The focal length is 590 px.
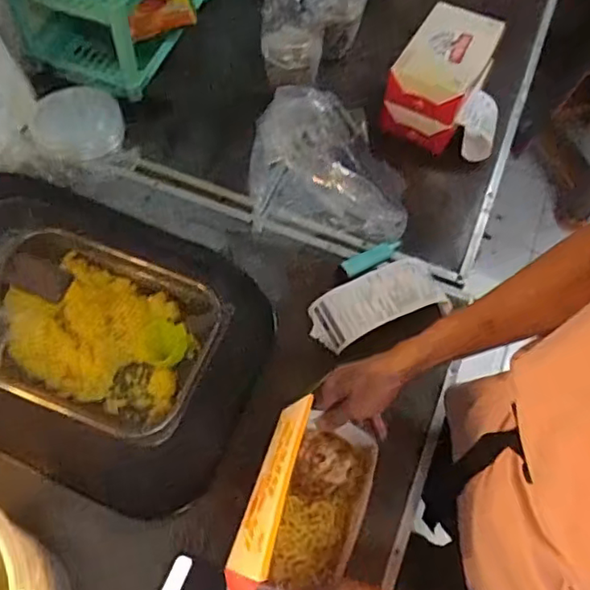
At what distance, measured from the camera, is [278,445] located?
1.951ft

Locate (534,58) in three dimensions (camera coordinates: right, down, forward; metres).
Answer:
(0.423, -0.419, 1.070)

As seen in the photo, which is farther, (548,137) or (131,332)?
(548,137)

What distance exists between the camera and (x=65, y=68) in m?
0.943

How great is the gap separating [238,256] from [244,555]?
40.7 centimetres

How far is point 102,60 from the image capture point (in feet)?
3.348

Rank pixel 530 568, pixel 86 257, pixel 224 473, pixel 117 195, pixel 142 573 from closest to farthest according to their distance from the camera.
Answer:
pixel 530 568, pixel 142 573, pixel 224 473, pixel 86 257, pixel 117 195

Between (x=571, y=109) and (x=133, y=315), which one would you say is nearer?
(x=133, y=315)

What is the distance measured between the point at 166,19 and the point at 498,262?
4.322 feet

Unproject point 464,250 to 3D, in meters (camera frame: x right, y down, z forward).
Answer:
(0.247, -0.064, 0.871)

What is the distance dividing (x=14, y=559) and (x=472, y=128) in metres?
0.832

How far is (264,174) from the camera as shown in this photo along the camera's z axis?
2.942ft

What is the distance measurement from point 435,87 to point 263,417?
52.9cm

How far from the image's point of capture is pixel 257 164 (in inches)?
35.41

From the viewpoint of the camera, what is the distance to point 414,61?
2.909 ft

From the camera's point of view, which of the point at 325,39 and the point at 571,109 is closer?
the point at 325,39

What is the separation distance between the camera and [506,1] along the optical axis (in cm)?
128.4

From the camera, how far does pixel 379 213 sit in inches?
32.76

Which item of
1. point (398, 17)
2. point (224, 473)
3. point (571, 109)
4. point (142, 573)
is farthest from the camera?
point (571, 109)

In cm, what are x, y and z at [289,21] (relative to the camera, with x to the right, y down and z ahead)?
(-0.9, -40.5, 88.8)

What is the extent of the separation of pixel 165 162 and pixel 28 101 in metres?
0.227

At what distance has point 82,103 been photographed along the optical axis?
36.70 inches

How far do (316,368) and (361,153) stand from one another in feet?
1.180
